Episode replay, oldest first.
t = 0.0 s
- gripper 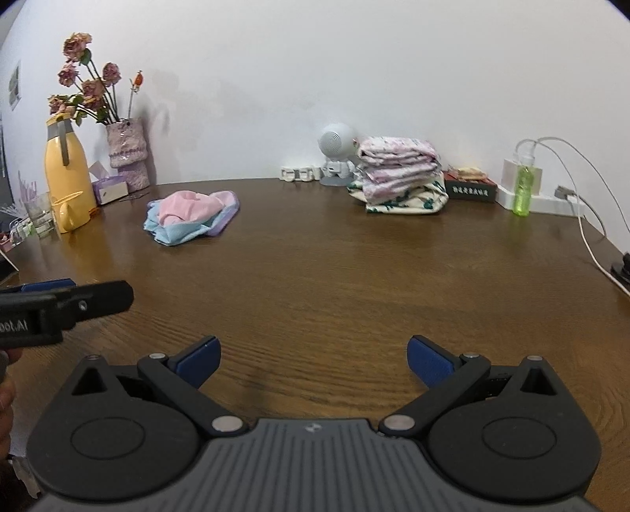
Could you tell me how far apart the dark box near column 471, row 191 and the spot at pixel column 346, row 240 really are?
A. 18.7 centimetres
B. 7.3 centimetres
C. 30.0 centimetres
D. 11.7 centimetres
C
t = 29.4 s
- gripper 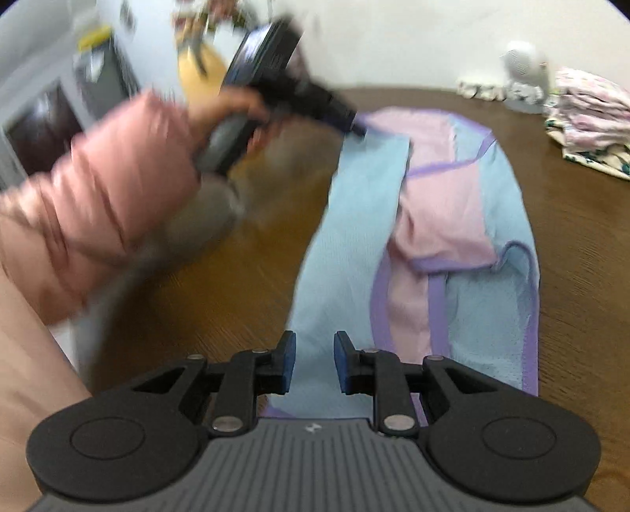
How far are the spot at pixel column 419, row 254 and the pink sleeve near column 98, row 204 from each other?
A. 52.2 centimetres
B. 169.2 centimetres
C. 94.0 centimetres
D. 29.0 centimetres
D
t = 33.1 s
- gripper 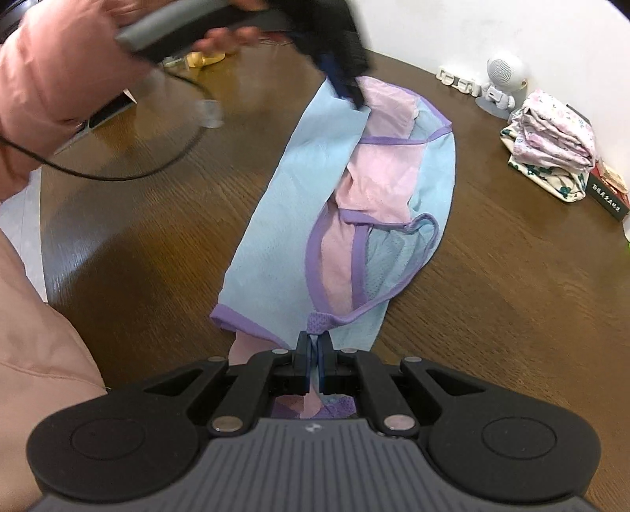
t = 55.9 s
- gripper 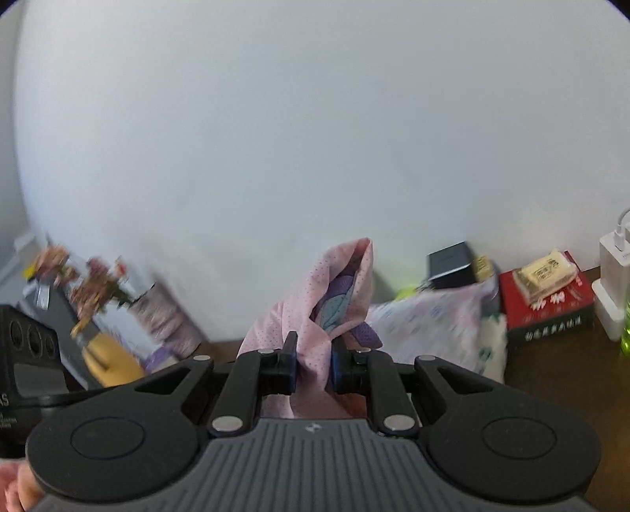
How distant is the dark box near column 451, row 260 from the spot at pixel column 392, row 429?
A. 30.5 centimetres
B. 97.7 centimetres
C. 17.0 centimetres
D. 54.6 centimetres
A
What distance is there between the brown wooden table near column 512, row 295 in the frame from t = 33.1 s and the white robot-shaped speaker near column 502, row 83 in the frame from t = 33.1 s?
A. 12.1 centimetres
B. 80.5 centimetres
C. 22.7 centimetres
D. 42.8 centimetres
D
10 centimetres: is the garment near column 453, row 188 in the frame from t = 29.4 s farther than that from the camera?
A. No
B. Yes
B
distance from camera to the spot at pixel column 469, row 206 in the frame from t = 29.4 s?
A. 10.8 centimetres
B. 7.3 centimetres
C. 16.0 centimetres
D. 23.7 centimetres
D
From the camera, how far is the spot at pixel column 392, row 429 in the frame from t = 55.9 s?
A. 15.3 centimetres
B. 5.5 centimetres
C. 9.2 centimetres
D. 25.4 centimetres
B
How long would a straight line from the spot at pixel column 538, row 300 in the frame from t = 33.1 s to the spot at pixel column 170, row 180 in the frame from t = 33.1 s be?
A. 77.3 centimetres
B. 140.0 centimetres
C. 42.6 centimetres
C
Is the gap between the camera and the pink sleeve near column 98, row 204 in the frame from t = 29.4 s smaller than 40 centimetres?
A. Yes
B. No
A
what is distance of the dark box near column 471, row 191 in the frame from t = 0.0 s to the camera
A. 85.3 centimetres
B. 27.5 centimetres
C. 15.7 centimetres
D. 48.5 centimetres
D
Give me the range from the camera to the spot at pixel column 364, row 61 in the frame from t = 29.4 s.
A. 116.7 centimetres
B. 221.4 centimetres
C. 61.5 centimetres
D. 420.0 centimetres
C
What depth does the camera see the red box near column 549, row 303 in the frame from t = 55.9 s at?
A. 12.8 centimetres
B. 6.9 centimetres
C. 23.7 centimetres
C
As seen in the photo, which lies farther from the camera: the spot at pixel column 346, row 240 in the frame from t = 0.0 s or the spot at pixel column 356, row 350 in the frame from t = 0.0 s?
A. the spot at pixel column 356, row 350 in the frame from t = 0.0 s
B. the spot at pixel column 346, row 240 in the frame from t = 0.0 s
B
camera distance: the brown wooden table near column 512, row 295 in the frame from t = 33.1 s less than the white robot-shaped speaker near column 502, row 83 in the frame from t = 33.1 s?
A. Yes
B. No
A
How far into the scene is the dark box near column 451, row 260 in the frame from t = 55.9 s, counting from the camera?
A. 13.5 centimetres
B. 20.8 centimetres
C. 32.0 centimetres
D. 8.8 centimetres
C
